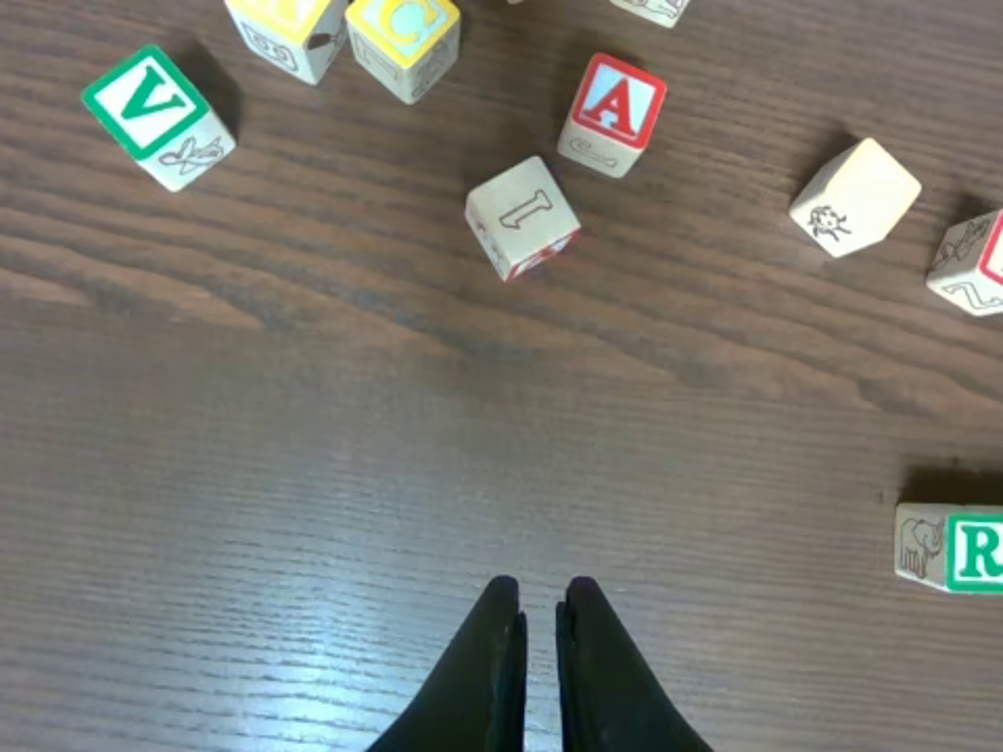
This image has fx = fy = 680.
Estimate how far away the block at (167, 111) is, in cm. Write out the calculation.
Real size ≈ 2.9 cm
Opposite edges: (126, 149), (193, 89)
Size in pixels = √((193 − 126)² + (149 − 89)²) = 90 px
Distance from the camera = focal length × real size / size in pixels = 680 × 2.9 / 90 = 21.9 cm
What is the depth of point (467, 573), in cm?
25.6
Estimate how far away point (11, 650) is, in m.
0.233
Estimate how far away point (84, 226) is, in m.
0.244
